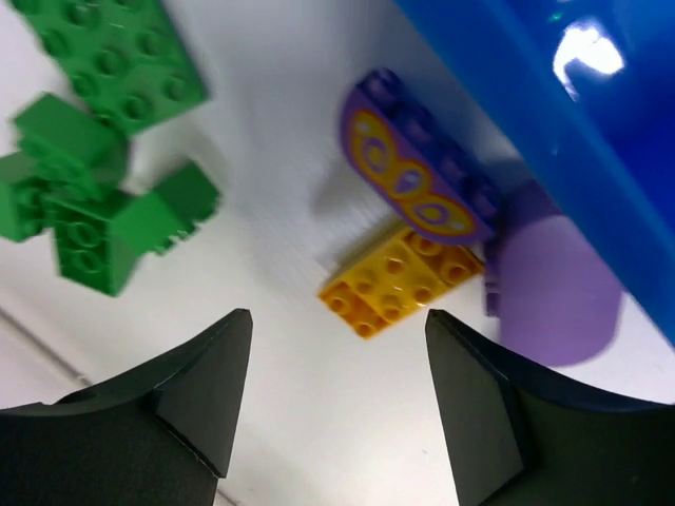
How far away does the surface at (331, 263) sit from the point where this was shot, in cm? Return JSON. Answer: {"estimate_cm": 18.7}
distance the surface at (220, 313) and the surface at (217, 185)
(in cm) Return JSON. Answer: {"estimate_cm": 7.6}
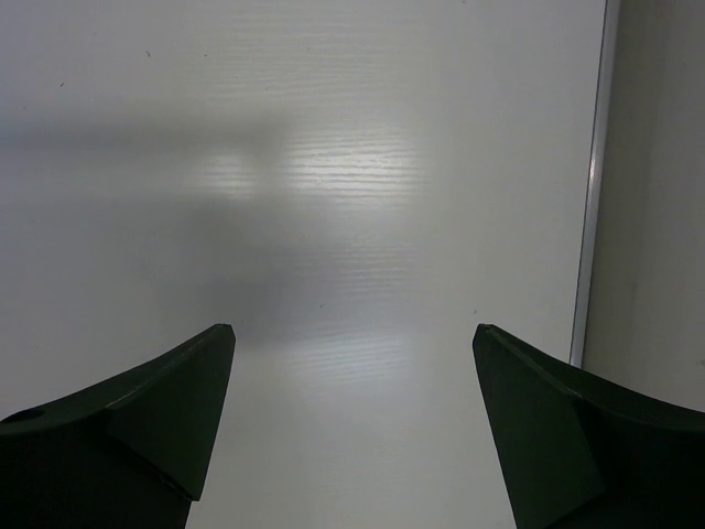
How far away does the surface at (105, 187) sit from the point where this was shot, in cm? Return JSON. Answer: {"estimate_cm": 25.0}
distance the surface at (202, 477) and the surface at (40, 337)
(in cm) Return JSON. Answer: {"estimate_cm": 20.8}
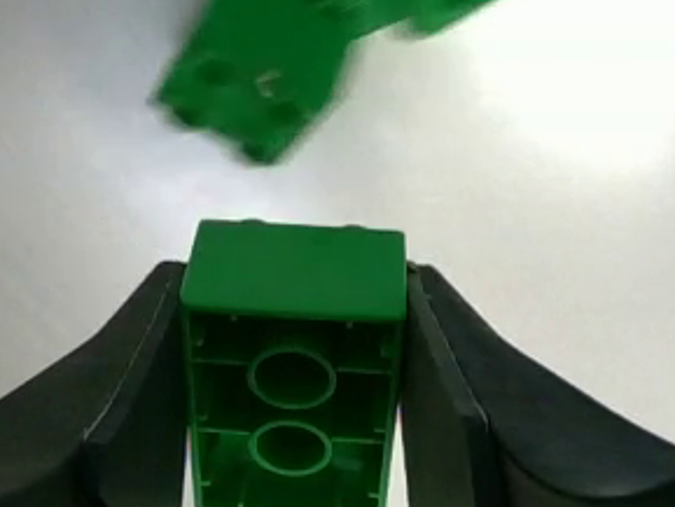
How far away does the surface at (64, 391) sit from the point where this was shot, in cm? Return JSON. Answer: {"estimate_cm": 9.2}
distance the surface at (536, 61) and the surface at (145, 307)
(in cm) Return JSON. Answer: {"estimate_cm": 12.5}
